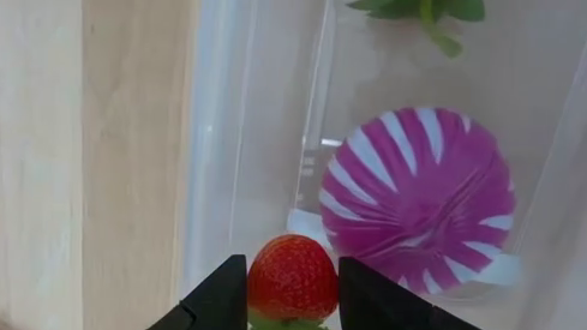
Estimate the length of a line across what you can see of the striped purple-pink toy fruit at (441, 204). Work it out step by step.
True span ~ 4.9 cm
Edges: (336, 152), (506, 237)
Span in the image = sqrt((506 - 336)**2 + (237 - 152)**2) = 190 px
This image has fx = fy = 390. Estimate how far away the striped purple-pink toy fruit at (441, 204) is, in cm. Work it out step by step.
Depth = focal length * true span / span in the image = 390 * 4.9 / 190 = 10.1 cm
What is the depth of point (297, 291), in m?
0.097
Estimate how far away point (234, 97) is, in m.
0.148
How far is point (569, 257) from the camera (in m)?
0.129
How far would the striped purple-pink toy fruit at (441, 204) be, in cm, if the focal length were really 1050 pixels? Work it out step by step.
Depth = focal length * true span / span in the image = 1050 * 4.9 / 190 = 27.1 cm
